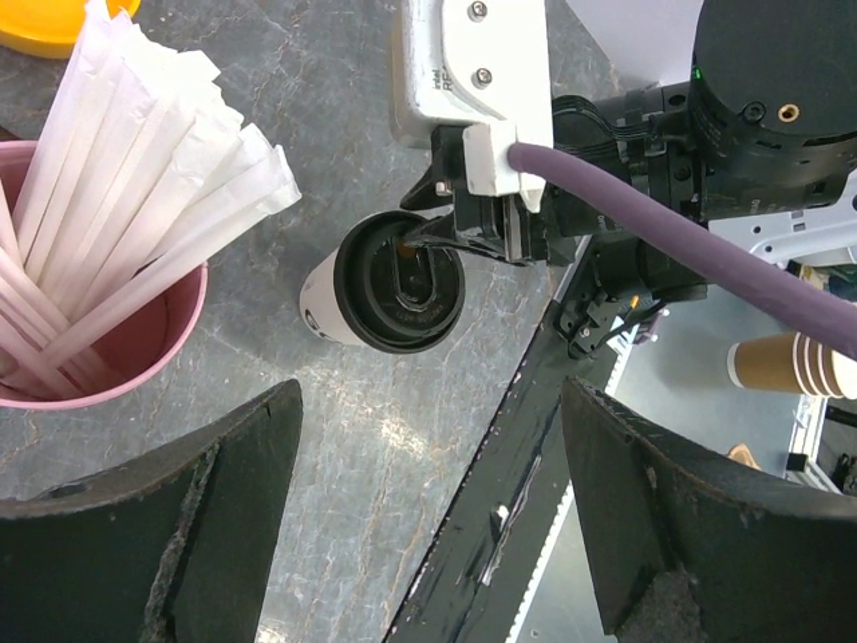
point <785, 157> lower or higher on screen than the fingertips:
higher
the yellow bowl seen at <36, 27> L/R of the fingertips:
left
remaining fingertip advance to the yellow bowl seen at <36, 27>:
25.7 cm
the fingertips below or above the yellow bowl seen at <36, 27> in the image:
below
